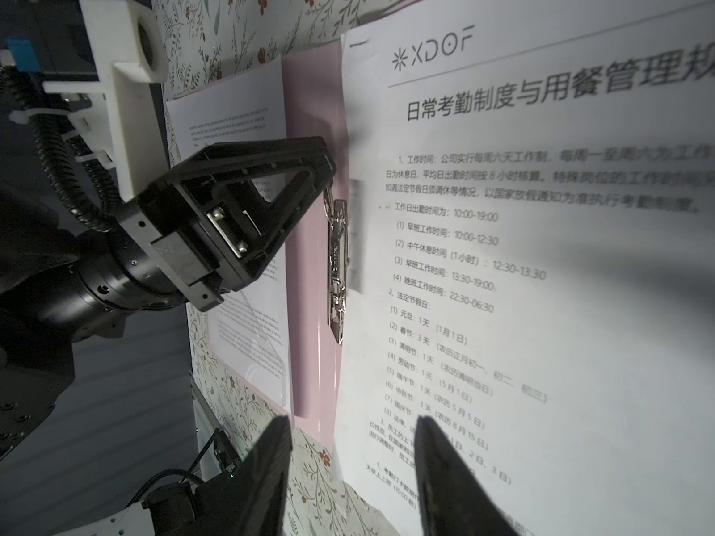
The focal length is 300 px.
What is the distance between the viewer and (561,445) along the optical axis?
12.9 centimetres

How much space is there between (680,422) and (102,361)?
80.0 cm

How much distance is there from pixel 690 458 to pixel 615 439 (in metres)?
0.019

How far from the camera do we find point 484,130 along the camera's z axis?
0.428ft

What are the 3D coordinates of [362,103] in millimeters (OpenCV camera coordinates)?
(2, -90, 173)

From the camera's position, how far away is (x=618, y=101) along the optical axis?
0.100 meters

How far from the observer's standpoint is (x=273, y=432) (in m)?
0.085

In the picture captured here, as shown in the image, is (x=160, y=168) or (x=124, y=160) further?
(x=160, y=168)

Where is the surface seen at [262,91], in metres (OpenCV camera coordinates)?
(-0.080, -0.140, 0.249)

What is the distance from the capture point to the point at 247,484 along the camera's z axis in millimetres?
67

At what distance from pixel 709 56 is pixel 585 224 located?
5.1 centimetres

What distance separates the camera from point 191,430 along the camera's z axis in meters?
0.755

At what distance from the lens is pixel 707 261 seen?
9.1 cm

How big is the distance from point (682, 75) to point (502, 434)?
14.4cm

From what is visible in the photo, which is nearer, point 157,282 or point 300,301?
point 157,282

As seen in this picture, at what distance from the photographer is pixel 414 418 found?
18.9 cm

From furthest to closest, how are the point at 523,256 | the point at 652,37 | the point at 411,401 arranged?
the point at 411,401 → the point at 523,256 → the point at 652,37
